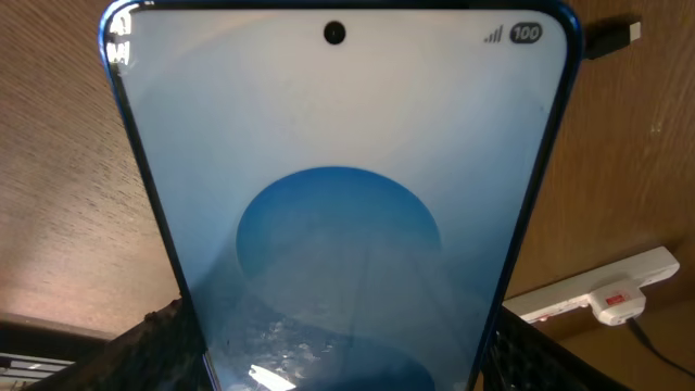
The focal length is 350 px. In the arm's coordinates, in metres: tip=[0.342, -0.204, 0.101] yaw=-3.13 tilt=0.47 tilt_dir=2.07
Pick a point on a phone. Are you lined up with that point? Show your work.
Phone: pixel (341, 124)
Where the gripper would land: (344, 321)
Gap right in the image ≈ 0.003 m
Gap up in the image ≈ 0.056 m
Image right, in the arm's axes = (cos(yaw), sin(yaw)) = (cos(-3.13), sin(-3.13)) = (-1.000, -0.012)
Image up, in the arm's axes = (-sin(yaw), cos(yaw)) = (0.012, -1.000)
Move = gap right × image right + gap up × image up = 0.003 × (-1.000, -0.012) + 0.056 × (0.012, -1.000) = (-0.002, -0.056) m
New position = tip + move = (0.342, -0.204) + (-0.002, -0.056) = (0.340, -0.260) m
Length of the move = √((-0.002)² + (-0.056)²) = 0.056 m
Lined up (within 0.02 m)? 0.056 ≥ 0.02, so no
